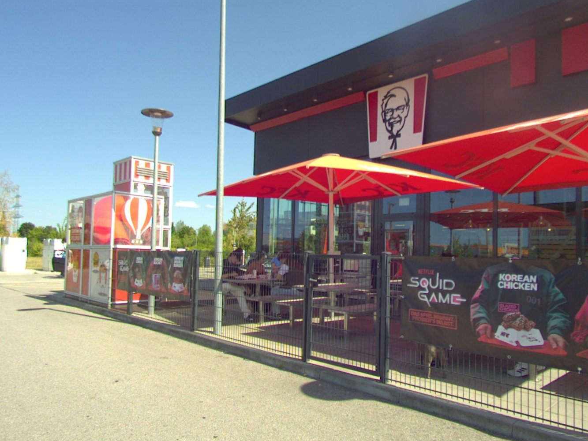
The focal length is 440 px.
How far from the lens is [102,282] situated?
970 cm

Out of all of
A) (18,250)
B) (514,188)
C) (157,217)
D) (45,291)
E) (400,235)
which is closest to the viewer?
(514,188)

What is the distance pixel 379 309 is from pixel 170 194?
660cm

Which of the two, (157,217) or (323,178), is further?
(157,217)

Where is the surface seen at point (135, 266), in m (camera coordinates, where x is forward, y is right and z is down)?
(8.44, -3.08, 0.86)

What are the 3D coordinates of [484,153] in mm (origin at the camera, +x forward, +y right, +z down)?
(6385, 2715, -925)

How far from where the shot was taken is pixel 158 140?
8.96 m

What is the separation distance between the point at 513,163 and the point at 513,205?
679 cm

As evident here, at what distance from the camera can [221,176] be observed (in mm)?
6907

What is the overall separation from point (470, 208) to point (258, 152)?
24.3 ft

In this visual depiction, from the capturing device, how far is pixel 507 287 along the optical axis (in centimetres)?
359

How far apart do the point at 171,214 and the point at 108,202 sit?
1.72 m

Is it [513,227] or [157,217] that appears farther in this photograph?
[513,227]

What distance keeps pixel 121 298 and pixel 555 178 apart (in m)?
8.81

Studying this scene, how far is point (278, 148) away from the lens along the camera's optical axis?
1577cm

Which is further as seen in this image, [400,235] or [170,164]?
[400,235]

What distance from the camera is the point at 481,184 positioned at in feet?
25.2

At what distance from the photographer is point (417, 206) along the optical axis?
464 inches

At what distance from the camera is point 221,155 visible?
6920 millimetres

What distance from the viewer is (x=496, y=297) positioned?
3.66 meters

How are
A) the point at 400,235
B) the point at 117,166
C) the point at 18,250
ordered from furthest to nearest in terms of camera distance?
the point at 18,250 > the point at 400,235 > the point at 117,166

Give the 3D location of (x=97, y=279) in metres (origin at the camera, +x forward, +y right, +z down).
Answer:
(9.89, -4.48, 1.32)

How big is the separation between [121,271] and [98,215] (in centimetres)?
286
